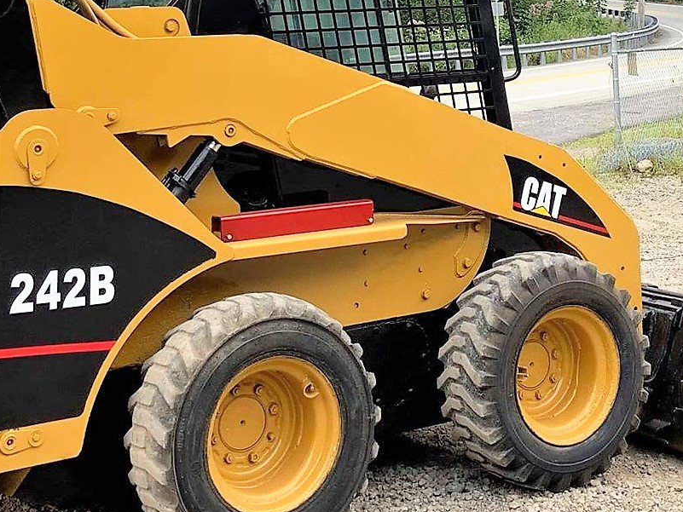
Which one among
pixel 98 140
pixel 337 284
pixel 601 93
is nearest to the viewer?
pixel 98 140

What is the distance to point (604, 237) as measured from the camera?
16.6 ft

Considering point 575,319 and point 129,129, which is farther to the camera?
point 575,319

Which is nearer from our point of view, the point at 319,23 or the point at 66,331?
the point at 66,331

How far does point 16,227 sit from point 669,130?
12652mm

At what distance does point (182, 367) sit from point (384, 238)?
957 mm

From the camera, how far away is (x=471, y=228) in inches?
185

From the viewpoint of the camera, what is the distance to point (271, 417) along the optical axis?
4124 millimetres

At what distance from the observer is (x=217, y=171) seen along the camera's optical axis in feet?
14.0

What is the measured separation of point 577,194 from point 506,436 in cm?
108

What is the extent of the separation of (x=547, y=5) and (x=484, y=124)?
1580 inches

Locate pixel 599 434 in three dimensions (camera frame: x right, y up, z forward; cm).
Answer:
(101, -70, 478)

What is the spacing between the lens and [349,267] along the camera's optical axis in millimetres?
4426

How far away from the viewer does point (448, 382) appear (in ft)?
14.7

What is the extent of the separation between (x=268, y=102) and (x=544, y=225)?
1.38 meters

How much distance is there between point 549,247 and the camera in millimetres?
4983

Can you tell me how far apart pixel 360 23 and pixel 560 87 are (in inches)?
738

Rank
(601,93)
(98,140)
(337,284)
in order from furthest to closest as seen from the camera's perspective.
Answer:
(601,93)
(337,284)
(98,140)

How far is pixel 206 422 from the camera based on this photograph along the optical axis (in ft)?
12.4

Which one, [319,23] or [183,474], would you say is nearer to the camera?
[183,474]

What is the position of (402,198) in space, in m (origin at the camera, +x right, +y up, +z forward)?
(0.23, 0.21, 4.57)

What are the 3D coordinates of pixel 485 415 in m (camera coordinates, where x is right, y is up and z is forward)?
(0.52, -0.57, 4.42)

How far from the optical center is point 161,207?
3.74 m
